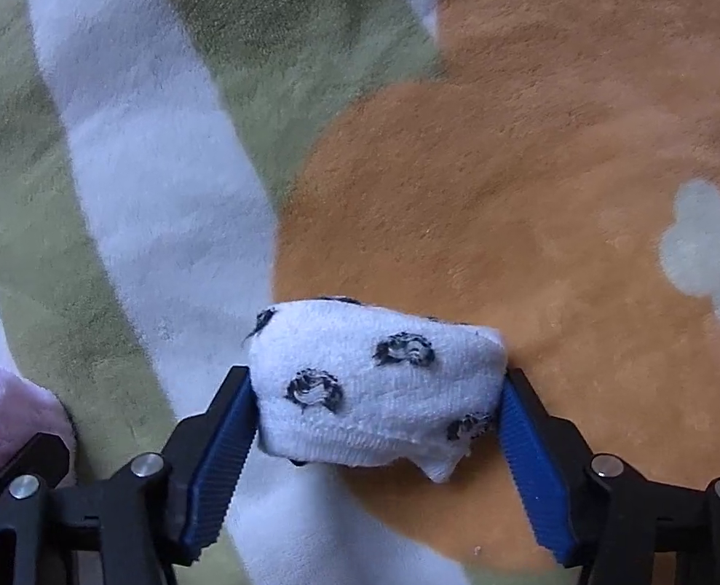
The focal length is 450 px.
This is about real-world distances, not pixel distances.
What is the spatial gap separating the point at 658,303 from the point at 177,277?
15.3 centimetres

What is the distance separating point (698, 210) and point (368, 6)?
0.128 meters

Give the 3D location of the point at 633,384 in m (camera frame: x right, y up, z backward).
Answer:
(0.079, -0.028, -0.110)

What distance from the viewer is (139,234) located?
5.62 inches

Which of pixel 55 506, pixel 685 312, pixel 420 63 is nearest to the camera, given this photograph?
pixel 55 506

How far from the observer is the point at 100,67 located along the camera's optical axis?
138 mm

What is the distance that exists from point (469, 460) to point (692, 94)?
144mm

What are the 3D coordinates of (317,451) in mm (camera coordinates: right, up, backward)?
(-11, -40, -107)

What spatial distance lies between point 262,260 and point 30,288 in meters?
0.108

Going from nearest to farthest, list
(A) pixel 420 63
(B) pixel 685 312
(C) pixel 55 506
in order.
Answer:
(C) pixel 55 506 < (B) pixel 685 312 < (A) pixel 420 63

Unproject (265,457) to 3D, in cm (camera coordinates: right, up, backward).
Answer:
(-3.1, -5.4, -13.7)

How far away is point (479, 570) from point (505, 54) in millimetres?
163

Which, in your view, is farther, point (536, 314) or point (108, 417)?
point (108, 417)

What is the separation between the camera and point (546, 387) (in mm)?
119

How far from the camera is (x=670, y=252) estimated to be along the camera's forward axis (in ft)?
0.365

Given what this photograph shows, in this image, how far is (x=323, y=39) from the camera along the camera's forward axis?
0.432 ft

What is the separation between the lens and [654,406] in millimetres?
107

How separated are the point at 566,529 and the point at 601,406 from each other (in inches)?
2.32

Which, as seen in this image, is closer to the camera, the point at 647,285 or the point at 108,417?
the point at 647,285

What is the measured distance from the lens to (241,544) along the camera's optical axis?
13.2cm

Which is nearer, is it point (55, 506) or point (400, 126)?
point (55, 506)

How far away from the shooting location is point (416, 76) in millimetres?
129

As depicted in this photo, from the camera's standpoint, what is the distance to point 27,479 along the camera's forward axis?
0.065 m
